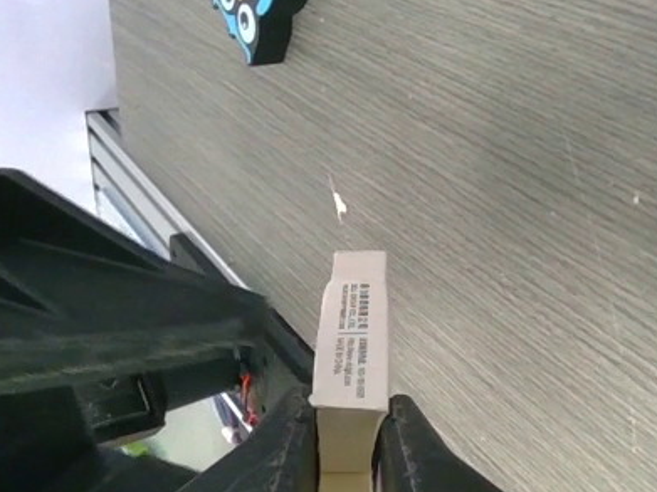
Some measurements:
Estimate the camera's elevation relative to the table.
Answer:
18.2 centimeters
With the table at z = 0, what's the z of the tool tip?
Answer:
11.4 centimeters
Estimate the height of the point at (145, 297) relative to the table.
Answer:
14.4 centimeters
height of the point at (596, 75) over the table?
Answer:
0.0 centimeters
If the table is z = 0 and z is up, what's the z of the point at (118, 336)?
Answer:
15.2 centimeters
